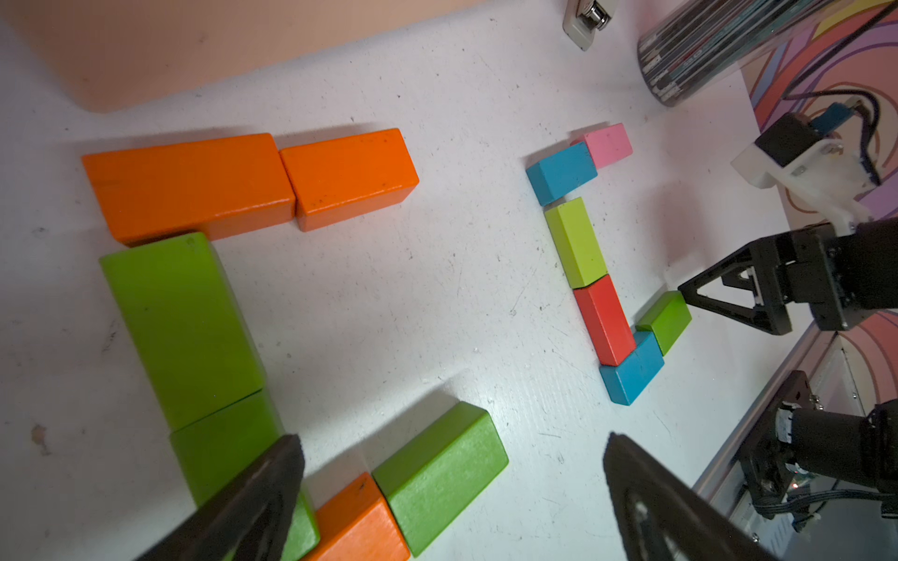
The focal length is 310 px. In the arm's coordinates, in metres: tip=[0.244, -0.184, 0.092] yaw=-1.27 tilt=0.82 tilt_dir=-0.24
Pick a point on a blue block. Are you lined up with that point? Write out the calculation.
Blue block: pixel (632, 372)
Going straight down, the gripper lands at: (378, 409)
Offset right in the image ≈ 0.191 m
Offset up in the image ≈ 0.010 m
Image right, in the arm's axes = (cos(yaw), sin(yaw)) = (cos(-1.27), sin(-1.27)) = (0.296, -0.955)
Image up, in the arm's axes = (-sin(yaw), cos(yaw)) = (0.955, 0.296)
Move = offset right · image right + offset up · image up = 0.191 · (0.296, -0.955) + 0.010 · (0.955, 0.296) = (0.066, -0.179) m
Goal = tip + move = (0.244, -0.184) + (0.066, -0.179) = (0.310, -0.363) m
Length of the move = √(0.066² + (-0.179)²) = 0.191 m
Lined up (within 0.02 m)? 0.191 ≥ 0.02, so no
